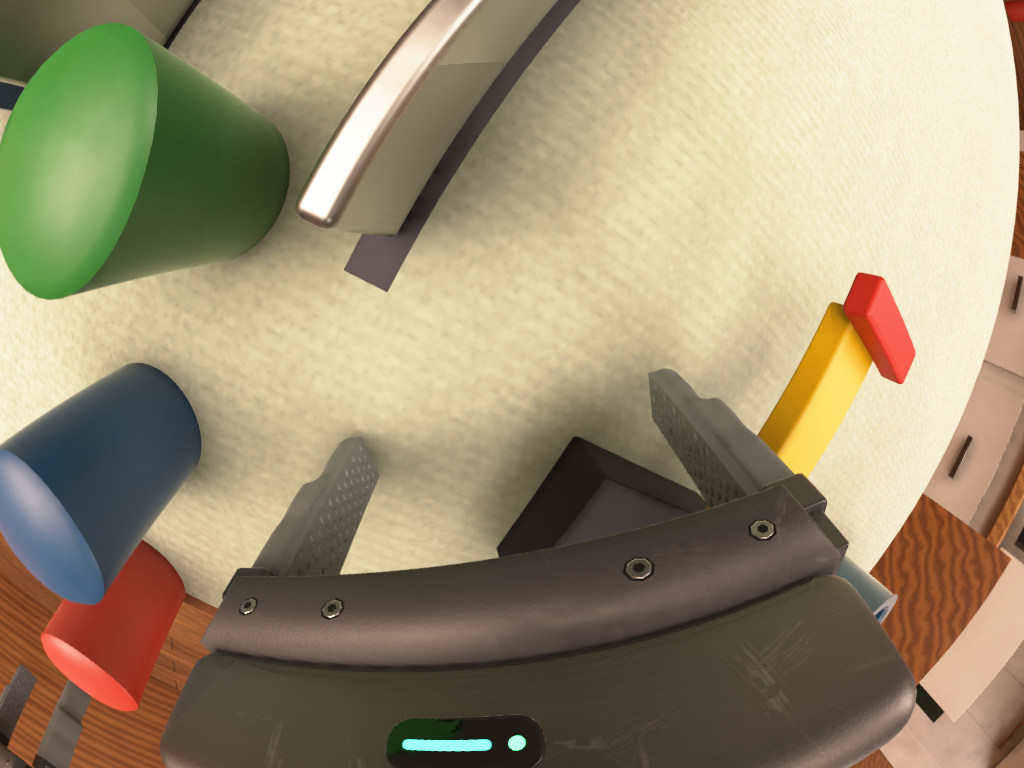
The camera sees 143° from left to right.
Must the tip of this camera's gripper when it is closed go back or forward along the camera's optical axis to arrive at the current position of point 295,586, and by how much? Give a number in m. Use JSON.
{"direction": "back", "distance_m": 0.088}

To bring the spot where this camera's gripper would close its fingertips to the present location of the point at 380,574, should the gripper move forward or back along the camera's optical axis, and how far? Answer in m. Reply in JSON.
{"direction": "back", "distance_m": 0.088}

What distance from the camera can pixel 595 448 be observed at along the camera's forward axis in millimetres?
172

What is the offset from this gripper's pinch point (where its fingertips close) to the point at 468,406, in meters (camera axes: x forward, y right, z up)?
(0.008, -0.015, 0.008)

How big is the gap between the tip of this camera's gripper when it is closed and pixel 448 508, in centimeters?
5.2

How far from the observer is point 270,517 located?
16.0 centimetres

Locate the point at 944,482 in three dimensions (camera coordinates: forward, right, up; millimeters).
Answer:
(995, 1826, -416)

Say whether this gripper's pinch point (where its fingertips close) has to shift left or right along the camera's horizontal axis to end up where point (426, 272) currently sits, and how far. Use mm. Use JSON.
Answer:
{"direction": "left", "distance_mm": 28}

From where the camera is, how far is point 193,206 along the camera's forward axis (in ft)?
0.22

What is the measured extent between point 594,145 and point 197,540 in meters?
0.26

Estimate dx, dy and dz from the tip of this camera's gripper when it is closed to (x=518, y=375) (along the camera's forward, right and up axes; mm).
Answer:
(8, 5, 20)

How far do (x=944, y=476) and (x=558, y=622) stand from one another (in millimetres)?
2093

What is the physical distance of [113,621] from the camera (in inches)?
3.99

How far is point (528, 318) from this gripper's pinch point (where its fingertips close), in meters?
0.04

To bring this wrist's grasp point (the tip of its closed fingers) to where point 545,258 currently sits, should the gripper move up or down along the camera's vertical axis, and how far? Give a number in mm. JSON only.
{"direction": "up", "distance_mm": 63}

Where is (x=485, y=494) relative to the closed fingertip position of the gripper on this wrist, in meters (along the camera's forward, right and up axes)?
(0.024, -0.009, -0.032)

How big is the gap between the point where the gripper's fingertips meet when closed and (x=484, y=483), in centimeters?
3.6

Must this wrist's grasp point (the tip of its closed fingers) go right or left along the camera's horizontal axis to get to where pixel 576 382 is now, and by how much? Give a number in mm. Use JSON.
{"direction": "right", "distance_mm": 29}

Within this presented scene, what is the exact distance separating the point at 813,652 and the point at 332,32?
0.20 metres

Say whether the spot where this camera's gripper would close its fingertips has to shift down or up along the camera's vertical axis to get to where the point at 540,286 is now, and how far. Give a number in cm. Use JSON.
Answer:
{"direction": "up", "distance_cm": 5.3}
